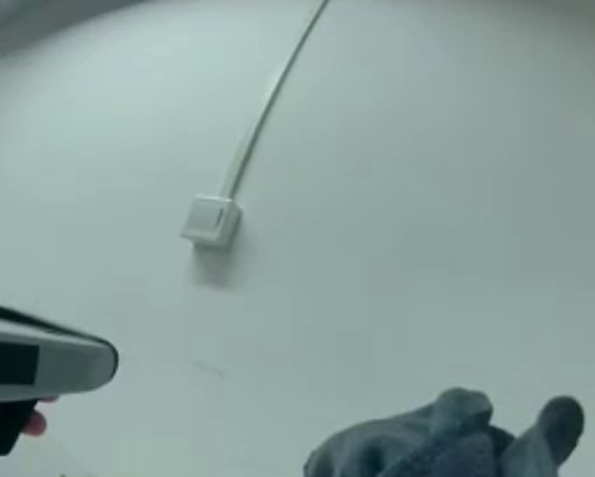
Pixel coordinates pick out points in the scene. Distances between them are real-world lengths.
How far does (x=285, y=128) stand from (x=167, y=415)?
2.012 ft

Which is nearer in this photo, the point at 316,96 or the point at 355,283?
the point at 355,283

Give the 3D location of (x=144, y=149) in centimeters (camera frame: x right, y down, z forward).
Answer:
(-37.8, -22.1, 92.9)

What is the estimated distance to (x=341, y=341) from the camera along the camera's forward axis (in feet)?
1.906

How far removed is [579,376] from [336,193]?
1.837 feet

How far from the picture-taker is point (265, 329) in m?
0.638

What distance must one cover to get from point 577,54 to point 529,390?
0.832 metres

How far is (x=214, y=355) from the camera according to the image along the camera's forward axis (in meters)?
0.655

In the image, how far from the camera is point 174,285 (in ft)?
2.432

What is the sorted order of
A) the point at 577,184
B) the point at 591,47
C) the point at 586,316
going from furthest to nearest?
1. the point at 591,47
2. the point at 577,184
3. the point at 586,316

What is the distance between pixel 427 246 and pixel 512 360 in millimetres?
251

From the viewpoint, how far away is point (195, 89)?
955 mm

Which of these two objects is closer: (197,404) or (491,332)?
(491,332)

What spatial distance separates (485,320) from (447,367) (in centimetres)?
10.3

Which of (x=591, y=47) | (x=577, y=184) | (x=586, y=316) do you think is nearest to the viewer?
(x=586, y=316)

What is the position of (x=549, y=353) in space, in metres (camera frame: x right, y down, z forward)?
(0.404, 0.178, 0.448)

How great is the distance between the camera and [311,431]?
54.1cm

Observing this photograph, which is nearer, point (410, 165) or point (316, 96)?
point (410, 165)

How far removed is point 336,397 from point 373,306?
6.52 inches

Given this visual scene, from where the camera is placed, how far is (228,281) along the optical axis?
2.297 ft

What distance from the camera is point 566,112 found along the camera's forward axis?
0.616 m

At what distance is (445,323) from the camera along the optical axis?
1.741 feet

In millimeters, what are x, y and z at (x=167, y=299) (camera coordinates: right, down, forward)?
(-261, 112, 735)
